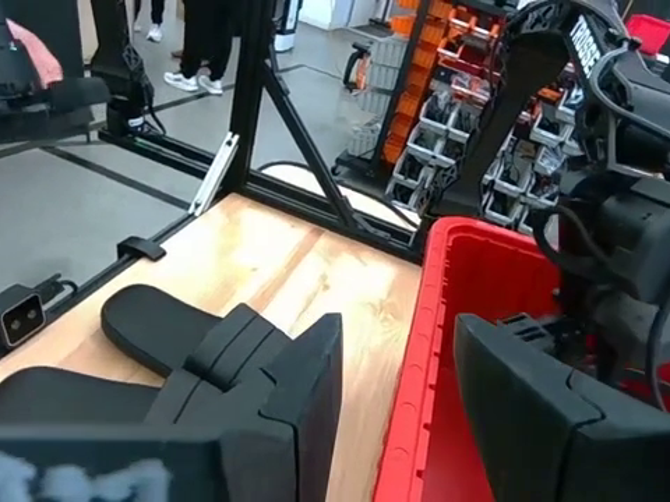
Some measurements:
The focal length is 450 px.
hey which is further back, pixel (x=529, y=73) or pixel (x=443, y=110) pixel (x=443, y=110)
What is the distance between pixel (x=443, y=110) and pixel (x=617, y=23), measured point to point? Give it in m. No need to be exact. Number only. 2.1
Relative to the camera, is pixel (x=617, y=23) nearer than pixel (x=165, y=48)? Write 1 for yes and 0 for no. 1
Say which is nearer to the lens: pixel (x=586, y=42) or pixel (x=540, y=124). pixel (x=586, y=42)
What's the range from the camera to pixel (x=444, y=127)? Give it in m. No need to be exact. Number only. 2.3
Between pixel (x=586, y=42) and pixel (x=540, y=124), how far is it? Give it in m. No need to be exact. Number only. 1.8
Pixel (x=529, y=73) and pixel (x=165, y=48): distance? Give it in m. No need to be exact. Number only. 3.9
